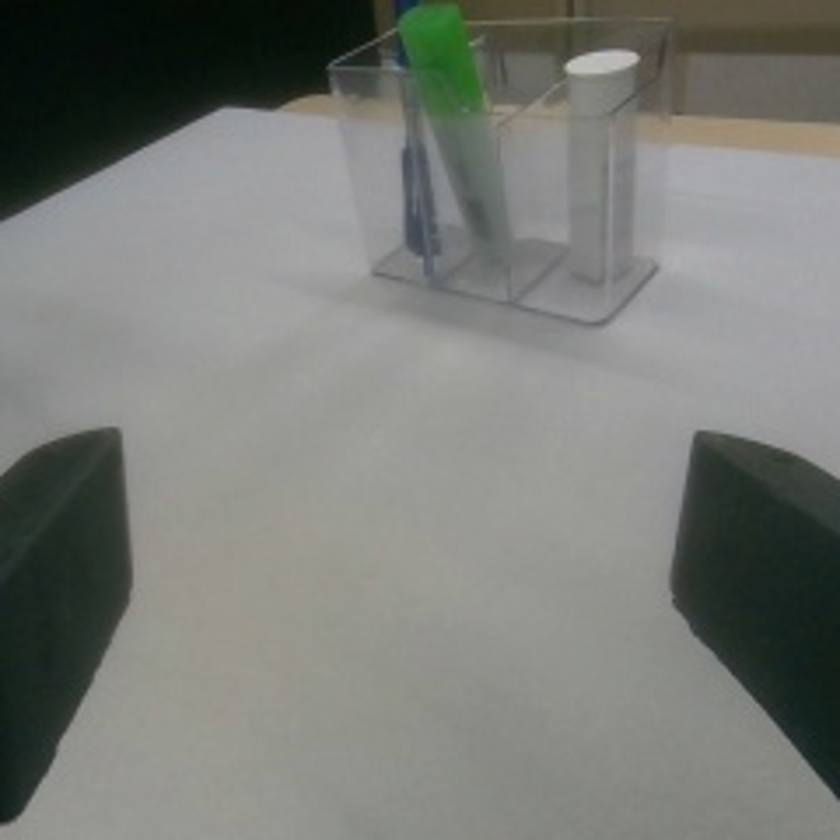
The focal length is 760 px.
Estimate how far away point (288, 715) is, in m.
0.205
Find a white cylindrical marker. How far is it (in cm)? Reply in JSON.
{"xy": [603, 71], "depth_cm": 28.1}
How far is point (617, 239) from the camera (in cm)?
29.3
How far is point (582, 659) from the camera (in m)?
0.201
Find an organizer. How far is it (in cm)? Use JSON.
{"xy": [505, 190], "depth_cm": 30.0}
